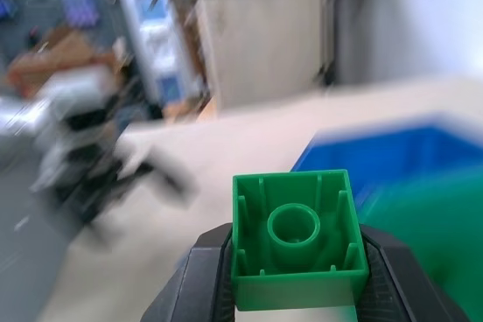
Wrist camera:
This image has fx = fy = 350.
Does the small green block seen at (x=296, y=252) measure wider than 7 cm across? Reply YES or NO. NO
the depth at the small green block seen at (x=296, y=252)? The small green block seen at (x=296, y=252) sits about 3 in away.
